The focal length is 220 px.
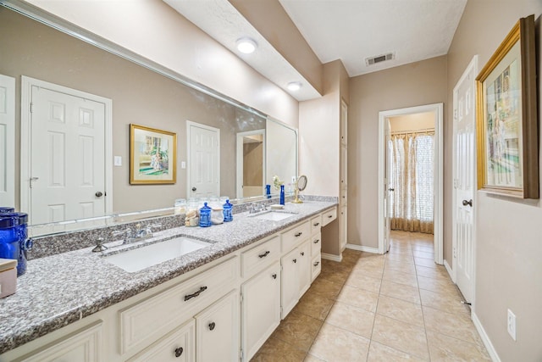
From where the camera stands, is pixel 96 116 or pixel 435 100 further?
pixel 435 100

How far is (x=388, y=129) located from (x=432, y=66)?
3.10 ft

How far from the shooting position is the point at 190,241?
1286mm

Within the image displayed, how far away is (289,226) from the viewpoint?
1691 mm

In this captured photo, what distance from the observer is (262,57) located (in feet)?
6.72

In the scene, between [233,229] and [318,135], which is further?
[318,135]

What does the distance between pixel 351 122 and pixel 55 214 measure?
3536 millimetres

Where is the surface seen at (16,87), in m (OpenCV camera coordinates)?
(-1.03, -0.38, 0.89)

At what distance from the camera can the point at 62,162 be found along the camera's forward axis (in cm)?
100

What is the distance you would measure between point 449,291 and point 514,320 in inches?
49.8

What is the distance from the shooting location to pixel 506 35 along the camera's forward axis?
4.26ft

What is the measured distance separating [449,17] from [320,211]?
237 cm

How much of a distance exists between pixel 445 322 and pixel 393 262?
4.04ft

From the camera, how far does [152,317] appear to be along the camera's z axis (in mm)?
785

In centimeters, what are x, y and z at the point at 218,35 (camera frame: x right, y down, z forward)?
(-40, -112, 170)

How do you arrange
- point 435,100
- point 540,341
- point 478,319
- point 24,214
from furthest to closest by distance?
point 435,100
point 478,319
point 540,341
point 24,214

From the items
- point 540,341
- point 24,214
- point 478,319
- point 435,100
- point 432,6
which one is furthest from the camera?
point 435,100

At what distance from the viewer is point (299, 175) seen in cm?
326

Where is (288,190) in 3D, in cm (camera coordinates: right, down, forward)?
(24, 13, 311)

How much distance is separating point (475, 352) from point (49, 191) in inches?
104

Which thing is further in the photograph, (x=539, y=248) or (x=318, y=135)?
(x=318, y=135)

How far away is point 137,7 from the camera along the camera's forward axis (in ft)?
4.08

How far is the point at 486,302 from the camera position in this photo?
60.5 inches
